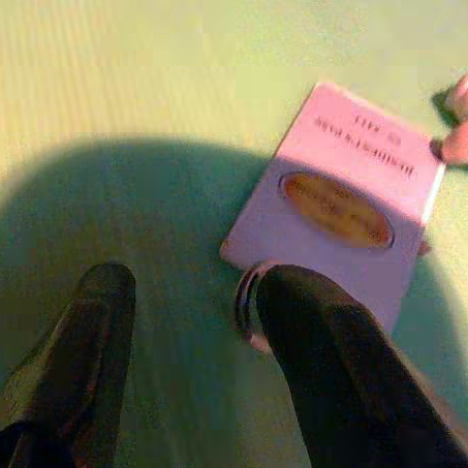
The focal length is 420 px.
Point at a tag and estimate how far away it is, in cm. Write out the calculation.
Pixel: (340, 206)
Endpoints: (267, 168), (422, 235)
Size in the image = sqrt((422 - 267)^2 + (235 - 168)^2) = 169 px
Physical size ≈ 5.5 cm
Depth = focal length * physical size / size in the image = 420 * 5.5 / 169 = 13.7 cm
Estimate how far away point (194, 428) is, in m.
0.10
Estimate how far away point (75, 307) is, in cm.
8.1
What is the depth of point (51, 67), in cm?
15.0
